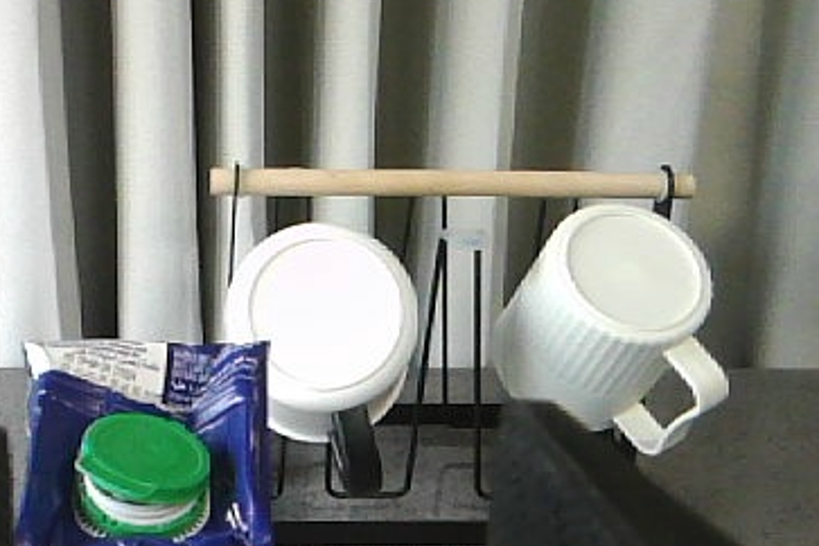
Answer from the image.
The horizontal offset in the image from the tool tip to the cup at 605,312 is 15.0 cm right.
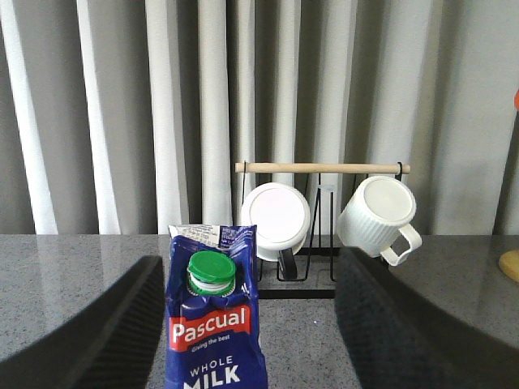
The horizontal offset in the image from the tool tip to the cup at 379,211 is 15.2 cm right.
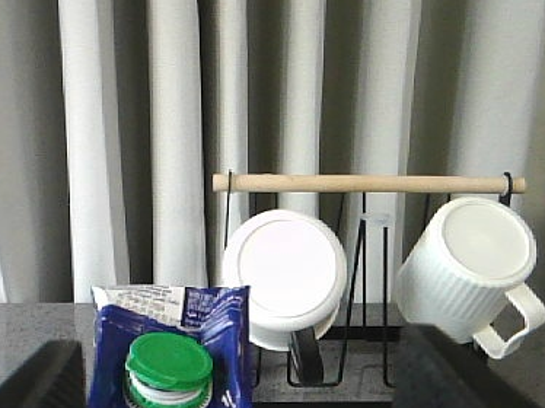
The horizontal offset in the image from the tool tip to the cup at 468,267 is 14.9 cm right.
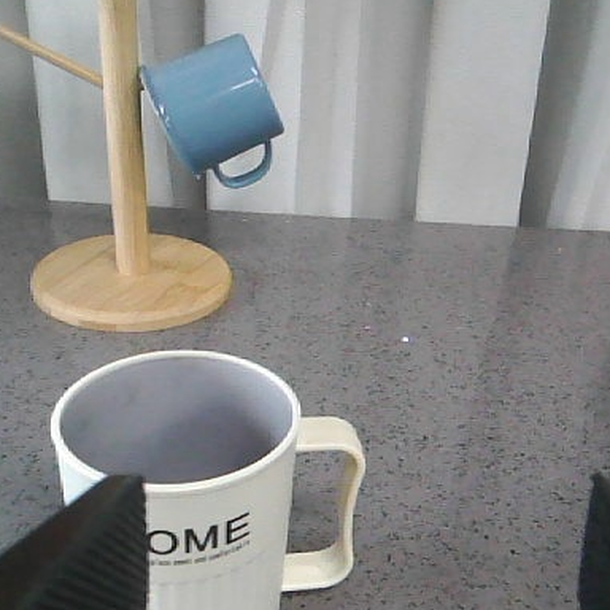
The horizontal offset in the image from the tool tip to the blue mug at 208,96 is 9.4 cm left.
